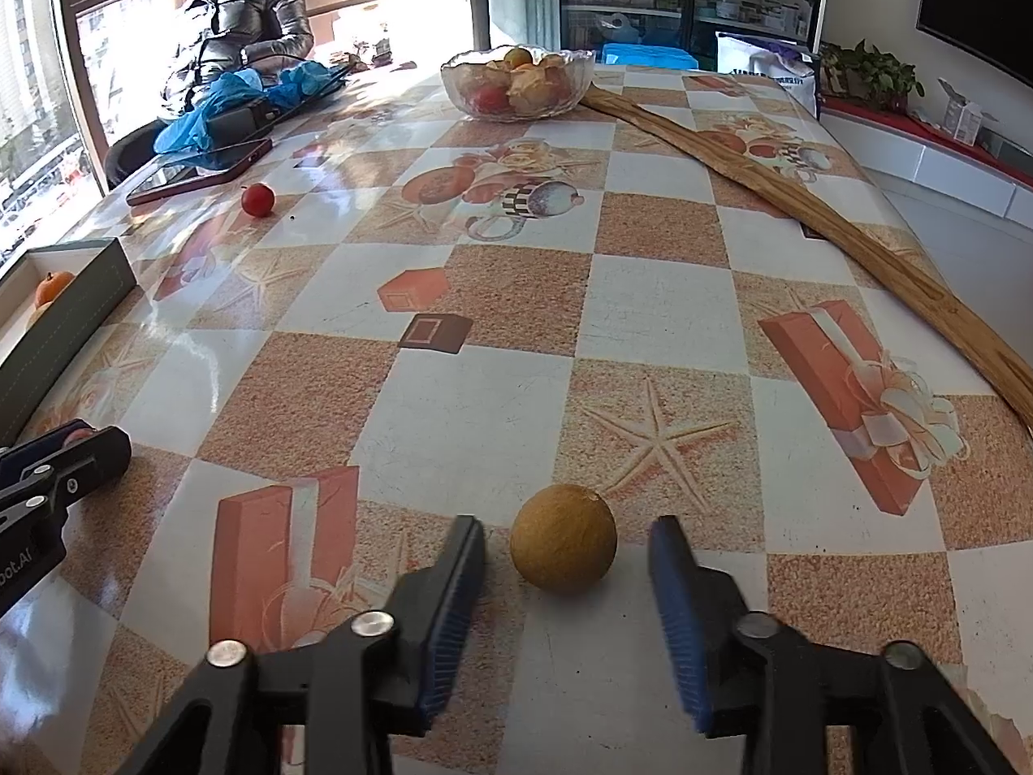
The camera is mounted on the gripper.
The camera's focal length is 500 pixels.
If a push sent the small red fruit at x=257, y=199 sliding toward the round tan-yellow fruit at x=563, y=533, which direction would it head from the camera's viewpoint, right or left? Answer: Right.
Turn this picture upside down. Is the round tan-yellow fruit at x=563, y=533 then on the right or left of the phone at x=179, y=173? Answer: Left.
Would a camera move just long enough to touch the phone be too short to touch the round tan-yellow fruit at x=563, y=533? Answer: No.
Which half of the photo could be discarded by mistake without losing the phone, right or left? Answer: Right.
